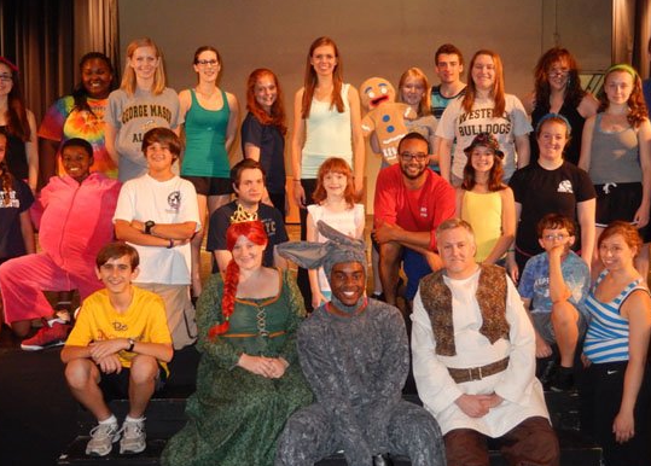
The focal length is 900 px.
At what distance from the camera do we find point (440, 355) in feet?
12.1

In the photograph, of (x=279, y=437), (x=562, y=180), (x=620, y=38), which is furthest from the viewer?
(x=620, y=38)

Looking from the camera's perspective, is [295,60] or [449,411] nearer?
[449,411]

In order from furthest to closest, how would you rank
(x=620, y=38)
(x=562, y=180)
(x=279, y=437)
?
(x=620, y=38), (x=562, y=180), (x=279, y=437)

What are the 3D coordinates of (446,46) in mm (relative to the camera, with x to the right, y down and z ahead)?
(683, -1055, 5118)

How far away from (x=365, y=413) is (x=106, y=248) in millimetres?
1247

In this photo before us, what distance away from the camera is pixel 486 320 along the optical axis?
3626 millimetres

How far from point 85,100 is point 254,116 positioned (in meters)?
0.99

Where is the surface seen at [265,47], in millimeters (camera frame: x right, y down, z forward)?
(-747, -2296, 11271)

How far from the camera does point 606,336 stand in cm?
383

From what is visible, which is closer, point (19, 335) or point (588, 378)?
point (588, 378)

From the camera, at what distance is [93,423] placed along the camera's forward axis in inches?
157

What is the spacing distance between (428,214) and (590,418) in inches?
49.3

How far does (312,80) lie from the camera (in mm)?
5025

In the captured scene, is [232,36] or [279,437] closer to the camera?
[279,437]

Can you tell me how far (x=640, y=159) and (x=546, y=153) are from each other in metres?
0.59

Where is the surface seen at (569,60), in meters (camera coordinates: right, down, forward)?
(1.30, -0.91, 4.79)

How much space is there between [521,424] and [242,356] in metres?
1.15

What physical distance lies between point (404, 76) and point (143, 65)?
59.2 inches

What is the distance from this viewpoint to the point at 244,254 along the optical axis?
3.75 metres

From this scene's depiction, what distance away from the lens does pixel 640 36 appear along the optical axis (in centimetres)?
984

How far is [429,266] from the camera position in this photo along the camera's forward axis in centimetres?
456

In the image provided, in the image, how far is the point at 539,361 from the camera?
4.08m
